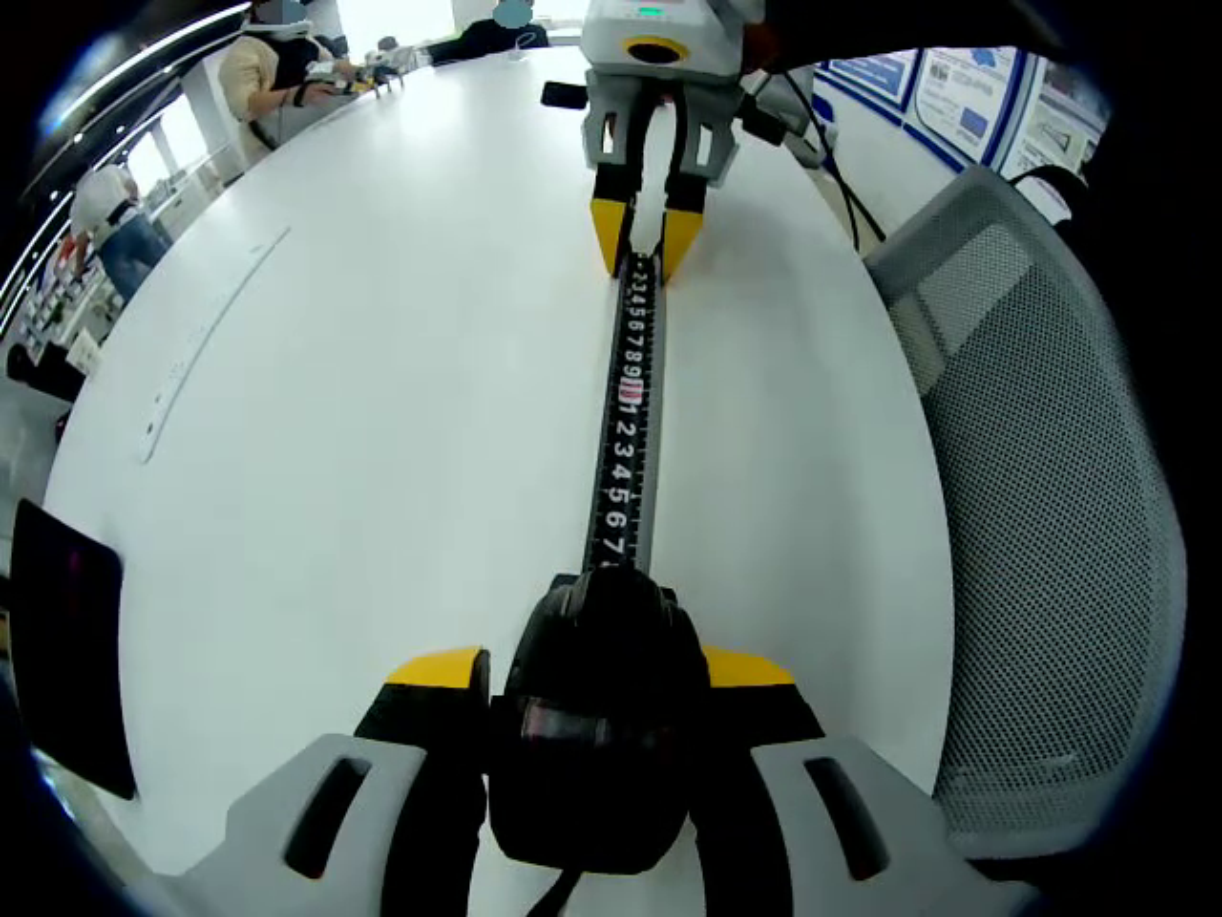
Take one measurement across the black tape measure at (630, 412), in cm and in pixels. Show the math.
Actual size ≈ 2.6 cm
Edges: (604, 410), (659, 415)
Size in pixels = √((659 − 604)² + (415 − 410)²) = 55 px
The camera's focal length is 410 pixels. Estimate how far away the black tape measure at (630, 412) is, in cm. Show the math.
Depth = focal length × actual size / size in pixels = 410 × 2.6 / 55 = 19.4 cm
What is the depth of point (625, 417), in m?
0.189
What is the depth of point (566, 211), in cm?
27.0
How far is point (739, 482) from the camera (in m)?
0.180
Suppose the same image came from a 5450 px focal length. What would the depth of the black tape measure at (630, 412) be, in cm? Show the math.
Depth = focal length × actual size / size in pixels = 5450 × 2.6 / 55 = 257.6 cm
